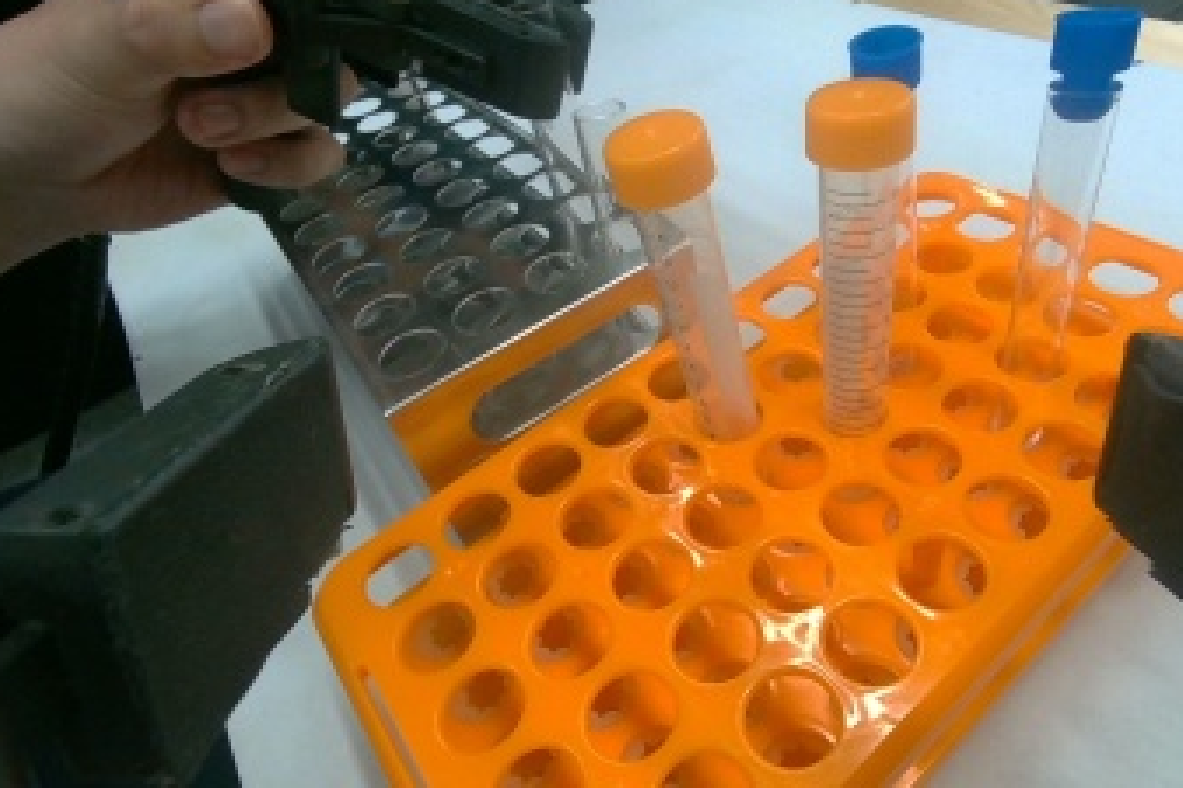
Which side of the orange-capped graduated tube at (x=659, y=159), left or right in the image, would need padding to protect it from a sideways knock against the blue cap at (x=1093, y=50)? Answer: right
If a sideways scanning beam hits the blue cap at (x=1093, y=50) after the orange-capped graduated tube, is it travelling toward the left or right? Answer: right
